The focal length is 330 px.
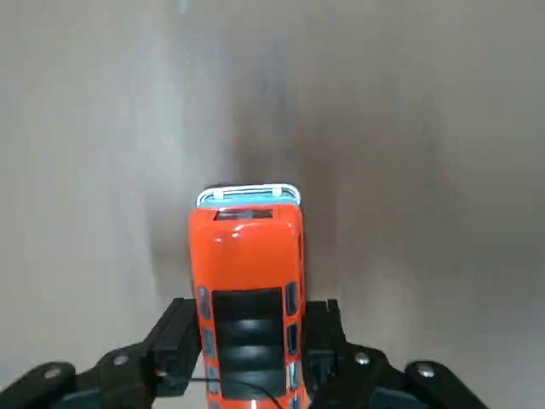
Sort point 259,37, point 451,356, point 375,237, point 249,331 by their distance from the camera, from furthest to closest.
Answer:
1. point 451,356
2. point 375,237
3. point 259,37
4. point 249,331

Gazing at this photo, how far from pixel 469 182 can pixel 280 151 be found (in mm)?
105

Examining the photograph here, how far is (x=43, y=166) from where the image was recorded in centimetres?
16.2

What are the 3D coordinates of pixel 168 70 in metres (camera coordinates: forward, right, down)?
(0.156, -0.051, -0.066)

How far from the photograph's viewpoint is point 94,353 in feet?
0.61

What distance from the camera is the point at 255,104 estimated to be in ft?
0.53

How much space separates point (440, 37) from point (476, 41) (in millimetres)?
19

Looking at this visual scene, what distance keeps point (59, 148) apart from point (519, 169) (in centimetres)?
24.1

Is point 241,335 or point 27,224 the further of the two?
point 27,224

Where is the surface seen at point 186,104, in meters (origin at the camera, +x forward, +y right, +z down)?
(0.160, -0.043, -0.051)

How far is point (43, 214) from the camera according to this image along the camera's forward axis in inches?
6.58

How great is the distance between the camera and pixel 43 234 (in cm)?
16.9

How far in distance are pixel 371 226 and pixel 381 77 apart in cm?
7.7

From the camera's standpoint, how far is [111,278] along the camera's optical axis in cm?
17.7

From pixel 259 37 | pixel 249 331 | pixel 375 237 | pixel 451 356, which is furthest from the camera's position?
pixel 451 356

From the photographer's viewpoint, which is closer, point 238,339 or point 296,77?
point 238,339

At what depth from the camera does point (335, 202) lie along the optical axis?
17.6cm

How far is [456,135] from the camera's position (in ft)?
0.56

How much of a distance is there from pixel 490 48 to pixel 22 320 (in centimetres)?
28.4

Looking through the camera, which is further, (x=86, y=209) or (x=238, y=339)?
(x=86, y=209)

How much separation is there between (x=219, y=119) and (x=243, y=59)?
3.1cm

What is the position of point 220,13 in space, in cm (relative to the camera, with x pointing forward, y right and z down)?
(15.2, -2.6, -9.1)

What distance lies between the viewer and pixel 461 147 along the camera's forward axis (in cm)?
17.4
